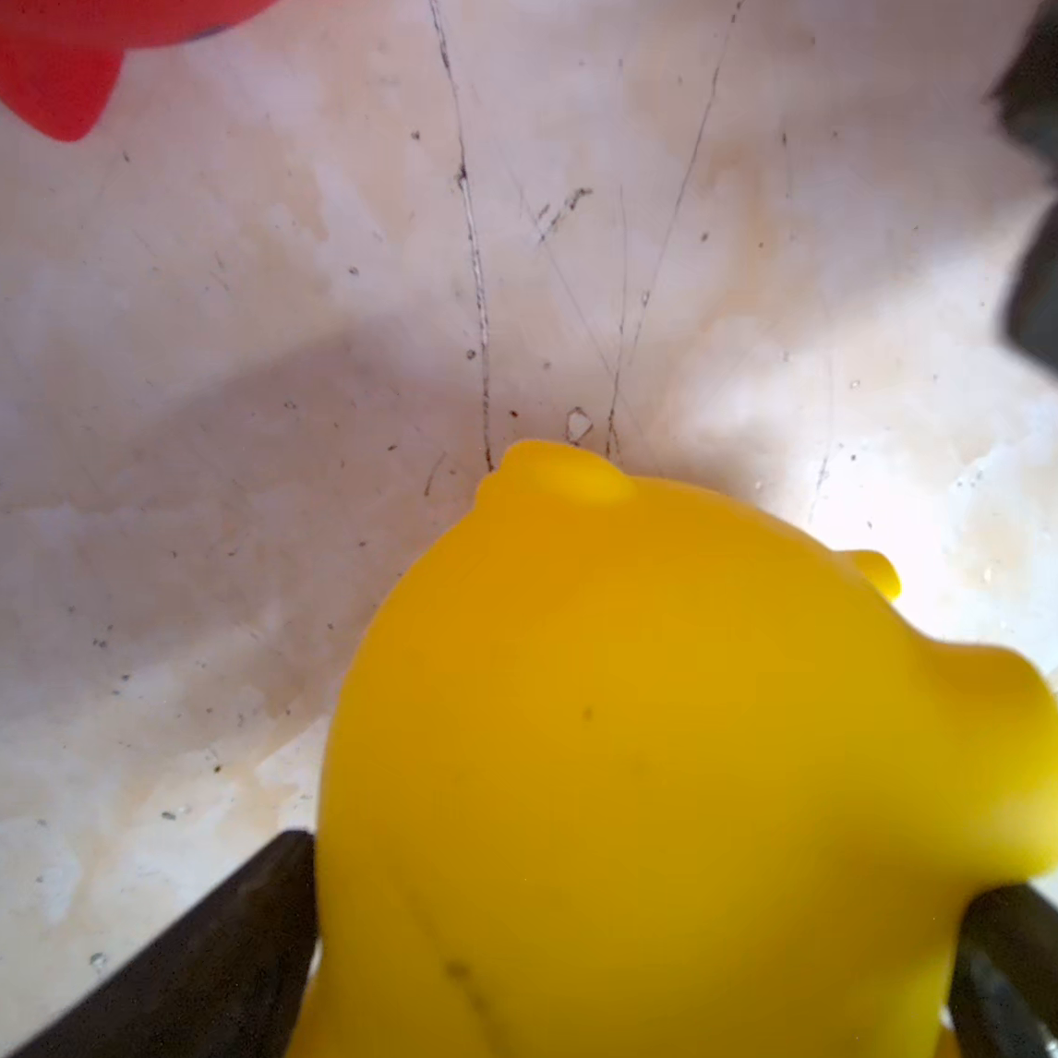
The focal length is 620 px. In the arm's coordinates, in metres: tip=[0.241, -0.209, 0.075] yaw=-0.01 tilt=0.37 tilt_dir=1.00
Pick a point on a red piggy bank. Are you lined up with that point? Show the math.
Red piggy bank: at (2, 11)
Going straight down, the gripper lands at: (563, 680)
Error right in the picture ≈ -0.076 m
Error up in the picture ≈ 0.111 m
Picture right, in the arm's axes = (cos(yaw), sin(yaw)) = (cos(-0.01), sin(-0.01)) = (1.000, -0.010)
Picture up, in the arm's axes = (-sin(yaw), cos(yaw)) = (0.010, 1.000)
Move = error right × picture right + error up × picture up = -0.076 × (1.000, -0.010) + 0.111 × (0.010, 1.000) = (-0.075, 0.112) m
New position = tip + move = (0.241, -0.209) + (-0.075, 0.112) = (0.166, -0.097) m
Distance to move = √((-0.075)² + 0.112²) = 0.135 m
Lined up (within 0.02 m)? 0.135 ≥ 0.02, so no
